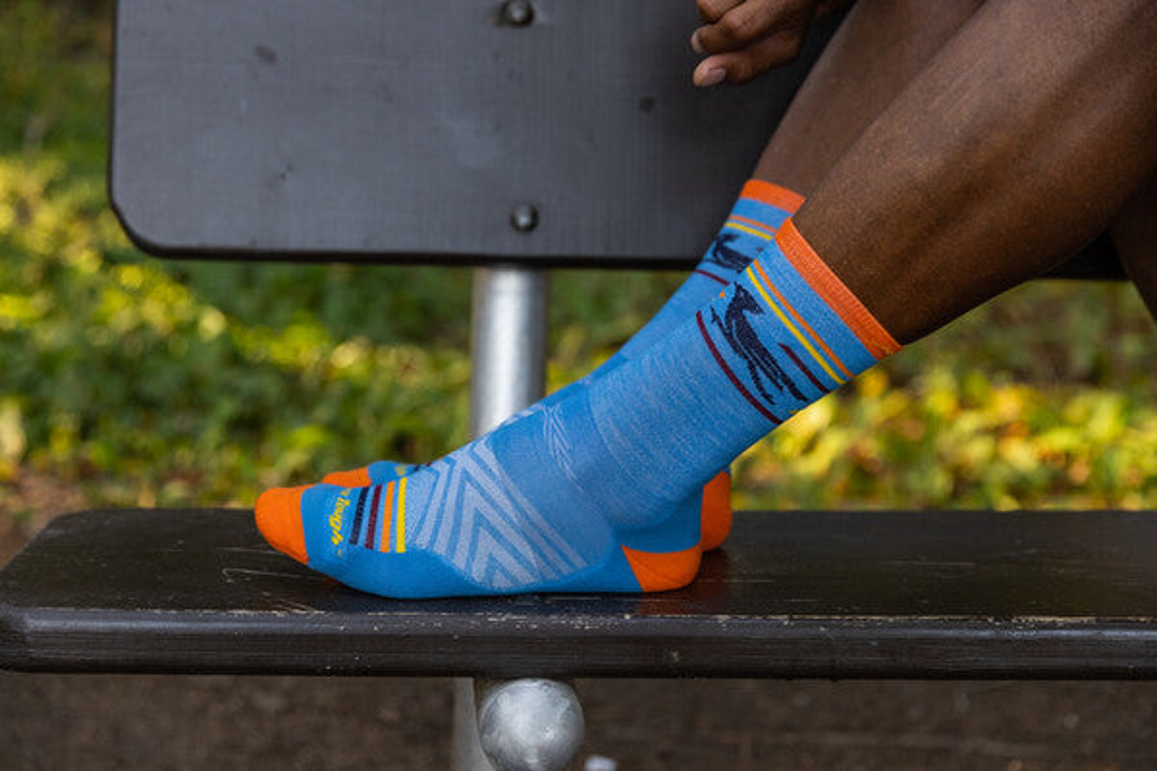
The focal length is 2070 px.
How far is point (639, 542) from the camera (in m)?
1.220
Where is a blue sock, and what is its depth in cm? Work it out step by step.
Position in the image: (598, 453)
Edges: (344, 581), (870, 315)
Apparent size = sqrt((870 - 344)^2 + (581 - 315)^2) = 589 px
True size ≈ 34.0 cm
Distance = focal length * true size / apparent size = 2070 * 34.0 / 589 = 119.5 cm
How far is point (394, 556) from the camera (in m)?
1.190
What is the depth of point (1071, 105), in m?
1.101
